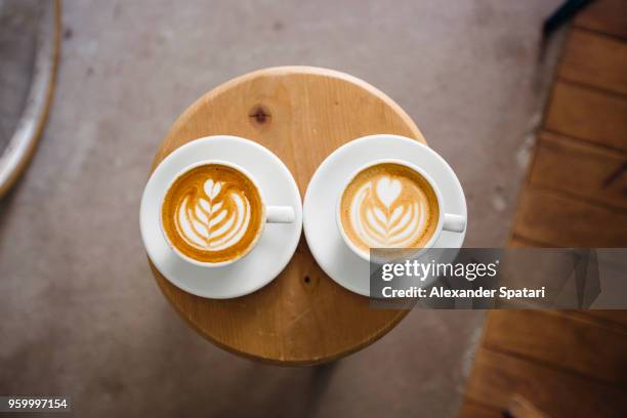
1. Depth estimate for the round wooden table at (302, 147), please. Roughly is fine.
63 cm
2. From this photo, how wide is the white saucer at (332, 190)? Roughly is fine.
15 cm
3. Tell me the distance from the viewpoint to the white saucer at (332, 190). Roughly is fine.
61 cm
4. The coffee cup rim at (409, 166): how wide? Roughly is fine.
9 cm
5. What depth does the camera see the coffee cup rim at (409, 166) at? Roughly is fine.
58 cm
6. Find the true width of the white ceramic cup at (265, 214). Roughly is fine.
9 cm
